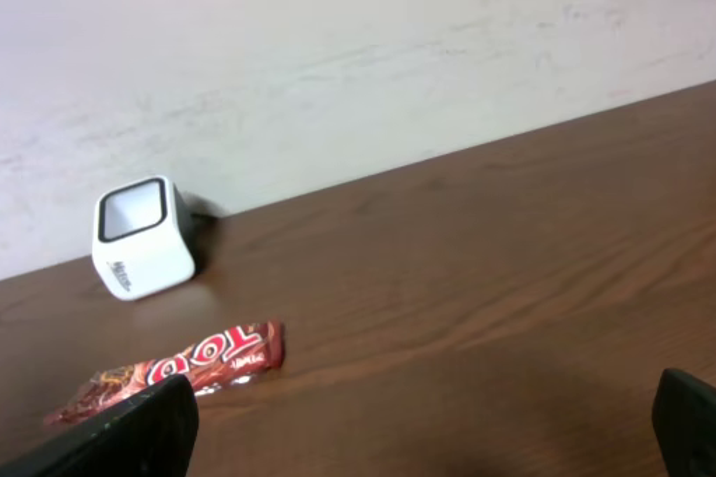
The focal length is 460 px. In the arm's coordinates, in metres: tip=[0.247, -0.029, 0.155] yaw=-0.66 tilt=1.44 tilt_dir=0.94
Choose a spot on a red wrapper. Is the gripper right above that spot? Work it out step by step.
Red wrapper: pixel (238, 351)
Where the gripper would land: below the picture
Gap right in the picture ≈ -0.172 m
Gap up in the picture ≈ 0.183 m
Picture right, in the arm's axes = (cos(yaw), sin(yaw)) = (cos(-0.66), sin(-0.66)) = (0.790, -0.613)
Picture up, in the arm's axes = (-sin(yaw), cos(yaw)) = (0.613, 0.790)
Move = gap right * picture right + gap up * picture up = -0.172 * (0.790, -0.613) + 0.183 * (0.613, 0.790) = (-0.024, 0.250) m
New position = tip + move = (0.247, -0.029) + (-0.024, 0.250) = (0.223, 0.221) m
Length of the move = sqrt((-0.024)^2 + 0.250^2) = 0.251 m
Lined up (within 0.02 m)? 0.251 >= 0.02, so no
